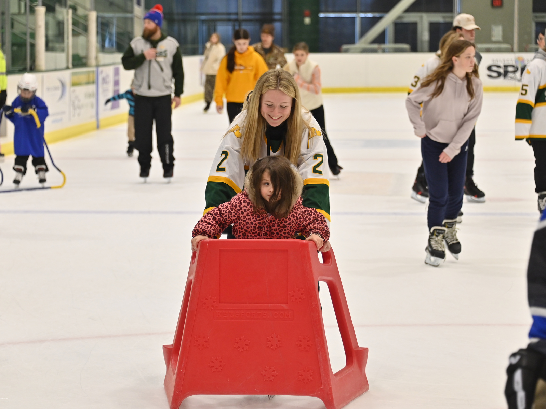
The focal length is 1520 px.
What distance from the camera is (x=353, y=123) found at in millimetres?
23834

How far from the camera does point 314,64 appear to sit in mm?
13420

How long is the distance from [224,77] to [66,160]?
3.10 m

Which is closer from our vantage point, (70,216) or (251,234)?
(251,234)

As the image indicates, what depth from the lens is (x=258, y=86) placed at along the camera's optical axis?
4.75 m

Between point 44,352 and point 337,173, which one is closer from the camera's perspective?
point 44,352

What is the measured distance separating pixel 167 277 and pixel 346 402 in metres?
3.16

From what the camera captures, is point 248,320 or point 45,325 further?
point 45,325

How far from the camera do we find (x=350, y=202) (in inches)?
457

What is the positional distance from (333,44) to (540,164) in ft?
93.6

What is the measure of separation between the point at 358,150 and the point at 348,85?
60.5 feet

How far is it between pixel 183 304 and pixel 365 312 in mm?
2042

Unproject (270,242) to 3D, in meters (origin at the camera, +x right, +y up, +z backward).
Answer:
(-0.01, -0.10, -4.04)

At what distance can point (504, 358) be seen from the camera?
5.29 metres

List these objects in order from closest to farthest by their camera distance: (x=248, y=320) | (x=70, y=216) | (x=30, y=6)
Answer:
(x=248, y=320), (x=70, y=216), (x=30, y=6)

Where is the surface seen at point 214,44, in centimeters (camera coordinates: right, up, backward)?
(-109, 296, -2799)

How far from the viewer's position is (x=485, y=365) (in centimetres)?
517

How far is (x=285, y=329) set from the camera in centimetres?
415

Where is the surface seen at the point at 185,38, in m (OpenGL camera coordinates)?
(-2.04, 3.85, -35.16)

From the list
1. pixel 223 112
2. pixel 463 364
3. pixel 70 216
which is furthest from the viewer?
pixel 223 112

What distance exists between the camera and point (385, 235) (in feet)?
31.1

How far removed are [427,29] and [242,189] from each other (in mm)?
31786

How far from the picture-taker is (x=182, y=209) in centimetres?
1113
